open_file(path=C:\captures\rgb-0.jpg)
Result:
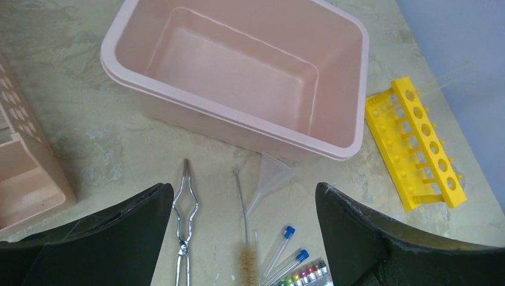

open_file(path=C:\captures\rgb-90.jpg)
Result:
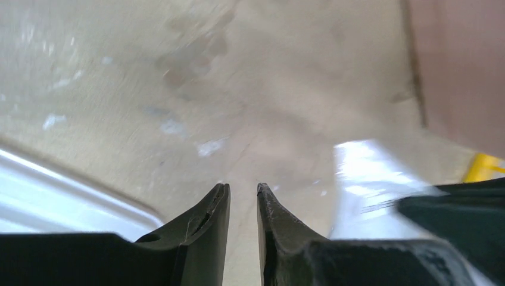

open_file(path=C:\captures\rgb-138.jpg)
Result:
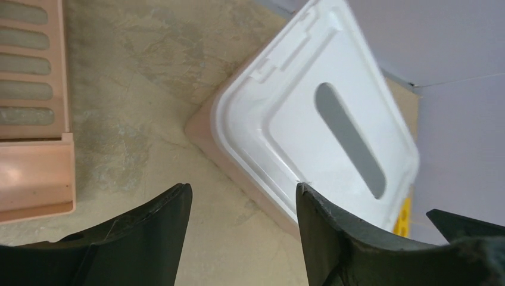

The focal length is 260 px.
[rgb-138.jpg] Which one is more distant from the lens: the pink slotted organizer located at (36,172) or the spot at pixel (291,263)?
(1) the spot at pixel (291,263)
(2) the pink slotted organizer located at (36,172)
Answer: (1) the spot at pixel (291,263)
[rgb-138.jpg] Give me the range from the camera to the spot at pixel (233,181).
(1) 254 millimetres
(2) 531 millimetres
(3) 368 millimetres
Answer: (3) 368 millimetres
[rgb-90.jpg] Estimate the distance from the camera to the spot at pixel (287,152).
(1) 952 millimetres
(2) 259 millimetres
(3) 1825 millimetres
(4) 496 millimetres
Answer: (2) 259 millimetres
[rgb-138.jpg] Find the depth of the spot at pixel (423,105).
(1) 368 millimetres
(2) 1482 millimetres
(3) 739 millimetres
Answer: (3) 739 millimetres
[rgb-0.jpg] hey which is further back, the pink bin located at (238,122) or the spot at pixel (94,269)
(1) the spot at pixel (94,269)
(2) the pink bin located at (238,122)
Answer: (2) the pink bin located at (238,122)
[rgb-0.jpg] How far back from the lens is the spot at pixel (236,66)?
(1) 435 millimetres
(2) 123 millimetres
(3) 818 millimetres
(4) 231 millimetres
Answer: (1) 435 millimetres
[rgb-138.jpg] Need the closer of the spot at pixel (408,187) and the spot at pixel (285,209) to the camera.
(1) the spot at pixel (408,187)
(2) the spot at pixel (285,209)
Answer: (2) the spot at pixel (285,209)
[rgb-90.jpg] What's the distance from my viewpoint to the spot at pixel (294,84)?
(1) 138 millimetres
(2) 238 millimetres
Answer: (2) 238 millimetres
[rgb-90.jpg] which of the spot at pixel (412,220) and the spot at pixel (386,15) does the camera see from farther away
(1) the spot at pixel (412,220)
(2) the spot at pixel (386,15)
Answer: (2) the spot at pixel (386,15)
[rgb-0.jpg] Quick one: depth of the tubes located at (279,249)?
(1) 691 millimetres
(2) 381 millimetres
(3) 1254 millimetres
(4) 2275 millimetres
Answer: (2) 381 millimetres
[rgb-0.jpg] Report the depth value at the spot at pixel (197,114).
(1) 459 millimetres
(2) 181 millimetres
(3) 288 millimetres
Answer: (3) 288 millimetres
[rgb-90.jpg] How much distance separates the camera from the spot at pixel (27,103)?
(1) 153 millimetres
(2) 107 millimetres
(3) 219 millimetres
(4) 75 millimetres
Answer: (1) 153 millimetres
